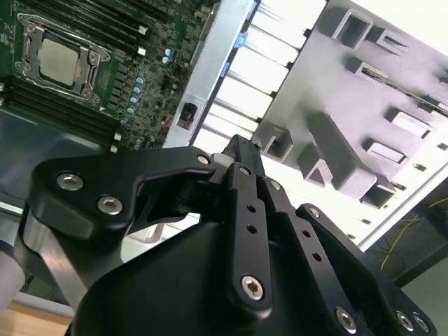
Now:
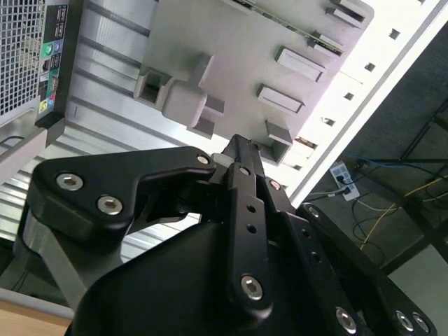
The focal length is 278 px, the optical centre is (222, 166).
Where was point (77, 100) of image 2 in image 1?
hidden
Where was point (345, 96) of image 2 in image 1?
[439, 146]
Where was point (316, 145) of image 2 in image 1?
[405, 188]
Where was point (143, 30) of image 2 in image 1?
[269, 92]
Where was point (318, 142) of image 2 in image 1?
[407, 185]
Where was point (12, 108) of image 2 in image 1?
hidden
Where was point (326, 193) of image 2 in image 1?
hidden
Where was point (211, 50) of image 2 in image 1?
[329, 111]
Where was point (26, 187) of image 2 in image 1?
hidden
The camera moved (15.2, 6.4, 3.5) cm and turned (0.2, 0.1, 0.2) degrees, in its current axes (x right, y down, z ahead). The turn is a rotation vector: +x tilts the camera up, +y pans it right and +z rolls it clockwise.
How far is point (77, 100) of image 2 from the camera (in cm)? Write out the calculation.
Match in image 1: hidden, so can't triangulate
Estimated depth ≈ 36.6 cm
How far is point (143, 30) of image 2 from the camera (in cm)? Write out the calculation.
Match in image 1: (269, 92)
Lens distortion: small
Corrected for the turn = (269, 92) rotated by (-0.2, -0.1, -0.2) degrees = (268, 93)
Parallax in x = 268 - 143 = 125 px
Pixels from centre = 268 - 222 = 46 px
Depth = (focal length × move right - pixels from centre × move ahead) / parallax = (278 × 15.2 - 46 × 3.5) / 125 = (4225.6 - 161) / 125 = 4064.6 / 125 = 32.5 cm
